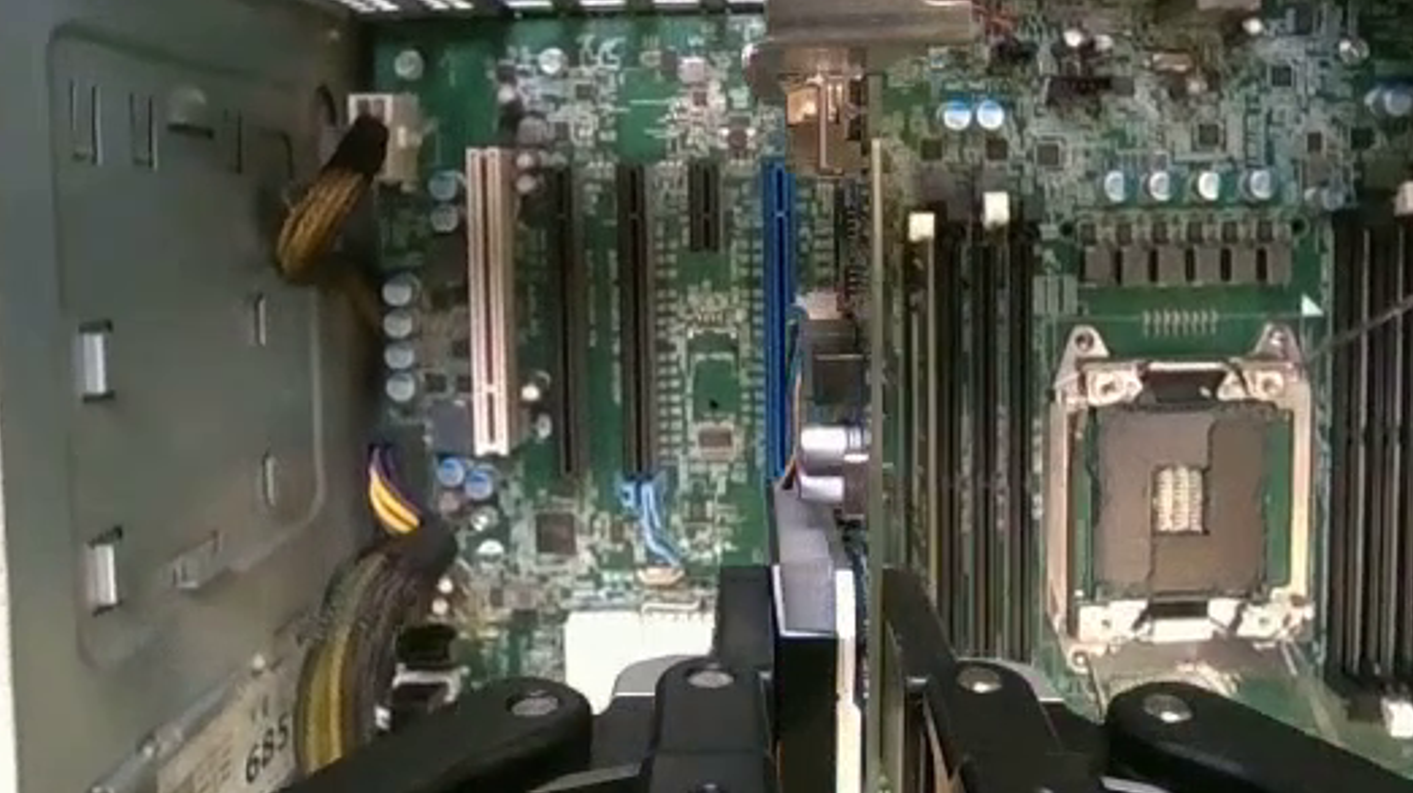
Would a 2.3 in gap between the fingers be wide enough for the CPU socket?
(1) No
(2) Yes
(1)
In which horizontal direction must the CPU socket be translated to be centred in the frame?
(1) left
(2) right
(1)
Relative to the photo, should the CPU socket be pushed down or up so it arrives at the motherboard at (1130, 231)?
(1) down
(2) up
(2)
